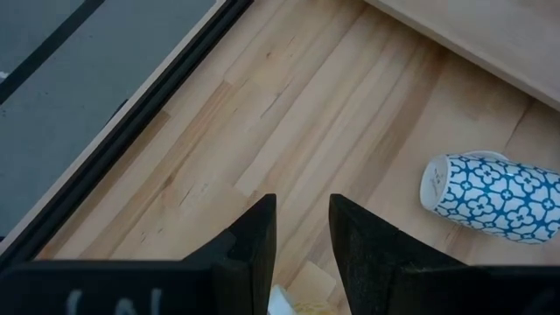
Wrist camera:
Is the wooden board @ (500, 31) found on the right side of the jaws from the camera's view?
Yes.
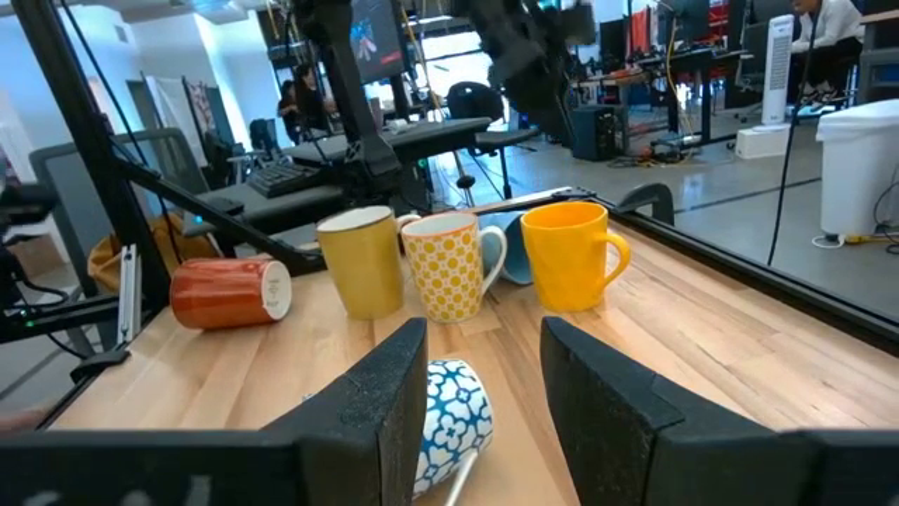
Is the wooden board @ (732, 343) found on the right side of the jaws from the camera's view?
Yes.
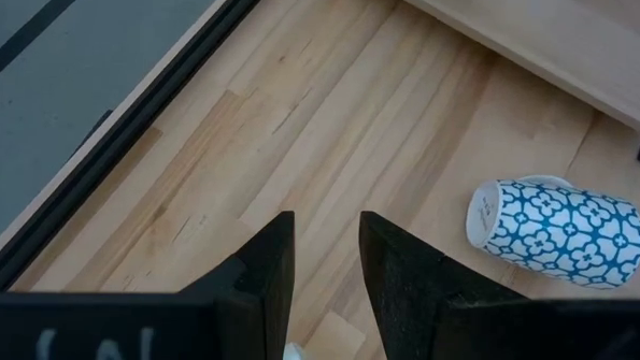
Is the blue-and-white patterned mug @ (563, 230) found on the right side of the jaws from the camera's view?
Yes.
